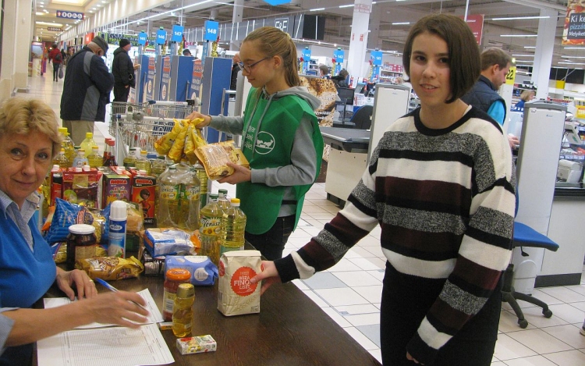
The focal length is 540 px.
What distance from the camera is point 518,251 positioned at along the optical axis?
462 centimetres

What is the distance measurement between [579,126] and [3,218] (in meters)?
9.08

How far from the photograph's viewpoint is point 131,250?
2139mm

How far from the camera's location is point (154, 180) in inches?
97.3

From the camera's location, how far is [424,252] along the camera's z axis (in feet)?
4.57

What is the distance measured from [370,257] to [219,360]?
13.1ft

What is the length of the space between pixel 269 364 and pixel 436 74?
0.83 m

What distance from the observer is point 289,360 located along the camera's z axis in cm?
141

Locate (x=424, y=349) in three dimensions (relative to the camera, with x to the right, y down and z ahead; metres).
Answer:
(0.33, 0.41, 1.35)

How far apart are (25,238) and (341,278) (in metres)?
3.32

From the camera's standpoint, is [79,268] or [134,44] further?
[134,44]

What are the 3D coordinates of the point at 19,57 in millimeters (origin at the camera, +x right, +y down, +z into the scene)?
(-10029, -4607, 19938)

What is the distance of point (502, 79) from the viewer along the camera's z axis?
4316mm

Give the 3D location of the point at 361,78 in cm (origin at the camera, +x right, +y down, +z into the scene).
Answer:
(203, -307, 1597)

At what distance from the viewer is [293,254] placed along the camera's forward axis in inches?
66.5

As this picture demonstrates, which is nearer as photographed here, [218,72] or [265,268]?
[265,268]

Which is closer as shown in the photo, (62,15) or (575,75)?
(575,75)

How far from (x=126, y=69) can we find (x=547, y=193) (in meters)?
8.65

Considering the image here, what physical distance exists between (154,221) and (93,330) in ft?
3.35

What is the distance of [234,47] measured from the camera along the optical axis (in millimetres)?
22453

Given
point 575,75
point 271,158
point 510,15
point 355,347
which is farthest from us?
point 575,75

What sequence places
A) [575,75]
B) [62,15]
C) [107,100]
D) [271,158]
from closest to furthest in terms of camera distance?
[271,158]
[107,100]
[575,75]
[62,15]

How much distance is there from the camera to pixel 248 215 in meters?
2.37
